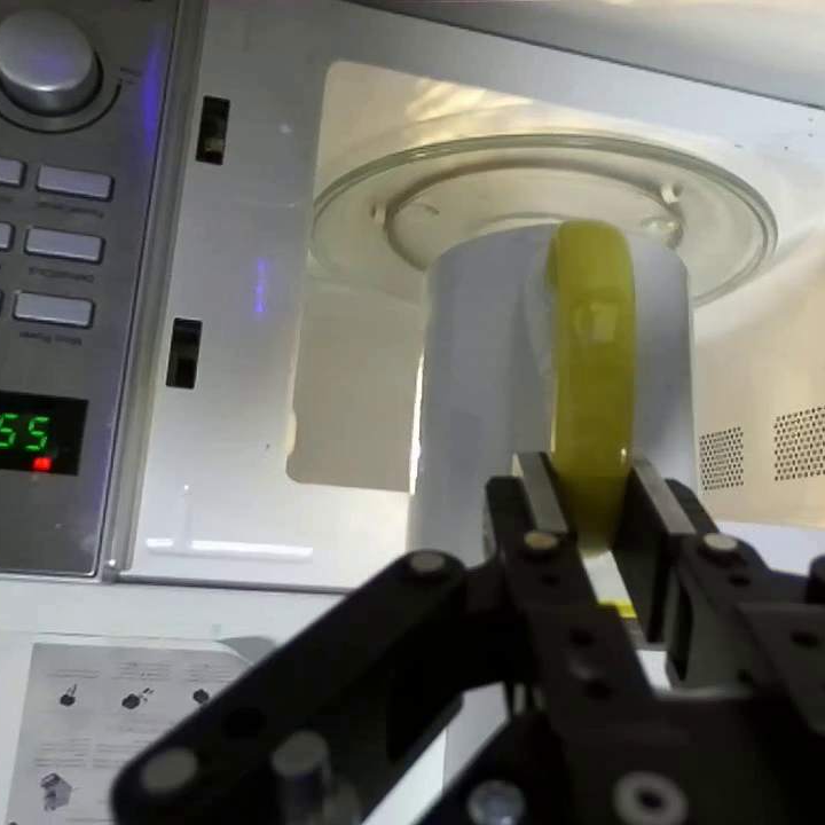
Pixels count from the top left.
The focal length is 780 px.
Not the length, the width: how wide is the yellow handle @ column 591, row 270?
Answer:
about 1.6 cm
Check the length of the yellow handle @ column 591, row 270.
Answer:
about 7.0 cm
